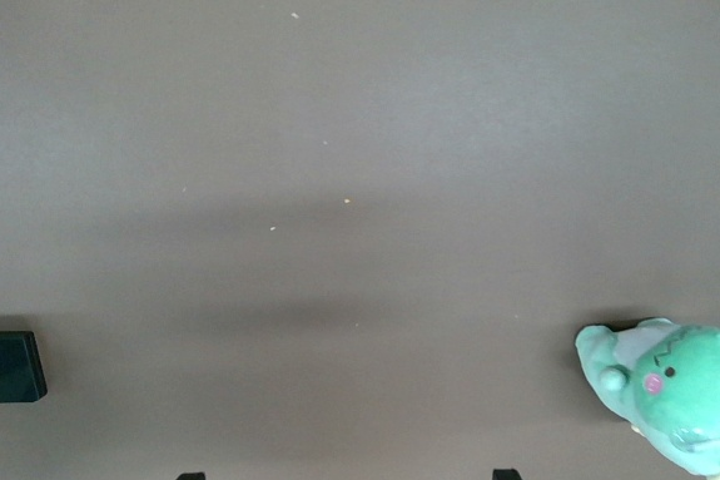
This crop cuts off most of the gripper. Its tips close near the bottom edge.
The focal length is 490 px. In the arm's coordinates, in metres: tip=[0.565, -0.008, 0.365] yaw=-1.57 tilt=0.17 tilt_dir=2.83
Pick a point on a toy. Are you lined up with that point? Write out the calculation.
Toy: at (695, 389)
Where the gripper would land: (386, 264)
Gap right in the picture ≈ 0.241 m
Gap up in the picture ≈ -0.063 m
Picture right, in the arm's axes = (cos(yaw), sin(yaw)) = (cos(-1.57), sin(-1.57)) = (0.001, -1.000)
Picture up, in the arm's axes = (-sin(yaw), cos(yaw)) = (1.000, 0.001)
Move = gap right × picture right + gap up × picture up = 0.241 × (0.001, -1.000) + (-0.063) × (1.000, 0.001) = (-0.063, -0.241) m
Target = tip + move = (0.565, -0.008) + (-0.063, -0.241) = (0.502, -0.249) m
Distance to move = √((-0.063)² + (-0.241)²) = 0.249 m
Lined up (within 0.02 m)? 0.249 ≥ 0.02, so no
